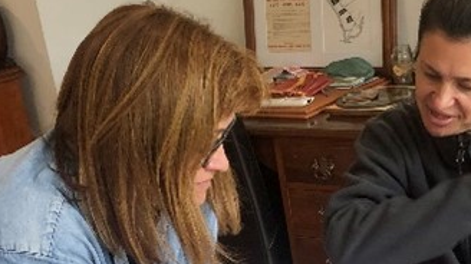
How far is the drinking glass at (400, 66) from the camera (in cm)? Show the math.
Edge pixels: (402, 43), (401, 84)
True size ≈ 12.1 cm
Size in pixels = sqrt((402 - 401)^2 + (84 - 43)^2) = 41 px
Focal length ≈ 890 px
Depth = focal length * true size / size in pixels = 890 * 12.1 / 41 = 262.7 cm
